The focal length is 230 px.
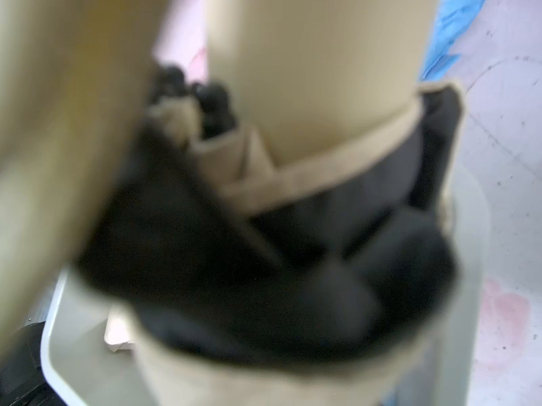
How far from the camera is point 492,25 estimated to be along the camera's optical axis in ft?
0.761

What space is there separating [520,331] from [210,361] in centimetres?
27.1

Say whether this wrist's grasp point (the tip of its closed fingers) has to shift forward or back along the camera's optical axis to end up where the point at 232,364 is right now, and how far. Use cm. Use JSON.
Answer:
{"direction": "back", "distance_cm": 4.6}

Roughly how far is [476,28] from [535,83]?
0.252 ft

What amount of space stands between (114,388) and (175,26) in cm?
52.1

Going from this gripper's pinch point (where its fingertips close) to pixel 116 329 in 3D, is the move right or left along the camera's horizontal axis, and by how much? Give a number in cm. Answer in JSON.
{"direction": "left", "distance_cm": 14.6}

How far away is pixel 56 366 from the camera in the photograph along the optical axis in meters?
0.190

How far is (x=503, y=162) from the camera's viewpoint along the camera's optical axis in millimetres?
214

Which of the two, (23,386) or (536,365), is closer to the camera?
(536,365)

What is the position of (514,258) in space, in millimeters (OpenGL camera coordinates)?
(212, -45, -201)

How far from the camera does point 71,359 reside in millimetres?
201

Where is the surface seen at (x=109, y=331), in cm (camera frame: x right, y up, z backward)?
(-15.6, -11.5, -21.8)

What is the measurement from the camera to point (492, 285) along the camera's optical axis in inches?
8.03

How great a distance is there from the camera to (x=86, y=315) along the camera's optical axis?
0.705ft

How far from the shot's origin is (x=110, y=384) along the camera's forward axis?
0.192 metres

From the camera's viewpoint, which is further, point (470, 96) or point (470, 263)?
point (470, 96)

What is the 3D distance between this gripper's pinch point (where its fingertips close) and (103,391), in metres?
0.187

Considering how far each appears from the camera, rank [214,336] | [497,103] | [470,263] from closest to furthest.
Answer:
[214,336], [470,263], [497,103]

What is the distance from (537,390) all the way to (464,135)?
20.6 cm

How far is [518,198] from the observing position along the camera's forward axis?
0.206 metres

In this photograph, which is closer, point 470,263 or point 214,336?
point 214,336

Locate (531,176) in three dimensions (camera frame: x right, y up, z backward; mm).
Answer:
(231, 22, -205)

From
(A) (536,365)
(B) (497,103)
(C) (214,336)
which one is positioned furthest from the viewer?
(B) (497,103)

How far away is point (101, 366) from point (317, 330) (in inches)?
9.80

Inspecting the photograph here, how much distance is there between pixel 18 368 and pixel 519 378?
46.2 cm

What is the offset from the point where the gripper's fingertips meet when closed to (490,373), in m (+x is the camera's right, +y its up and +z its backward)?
(0.185, -0.085, -0.100)

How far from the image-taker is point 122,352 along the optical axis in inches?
8.77
